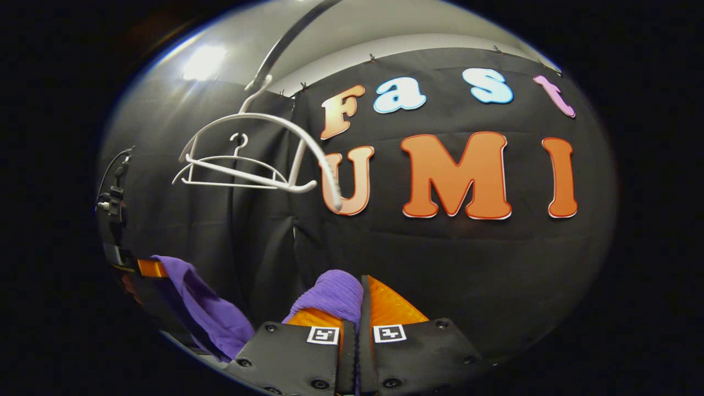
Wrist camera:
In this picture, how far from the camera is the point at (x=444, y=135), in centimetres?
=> 52.3 cm
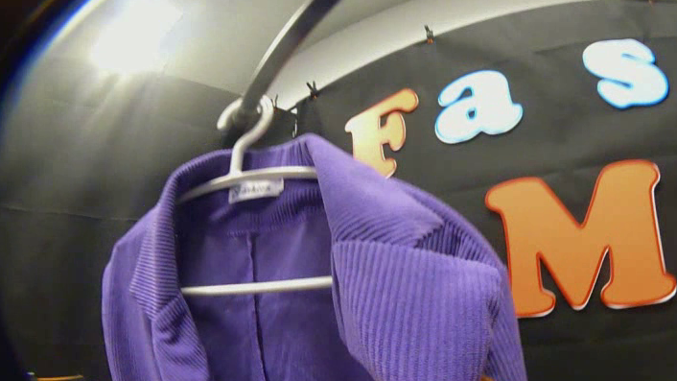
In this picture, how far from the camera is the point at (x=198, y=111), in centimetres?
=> 116.3 cm
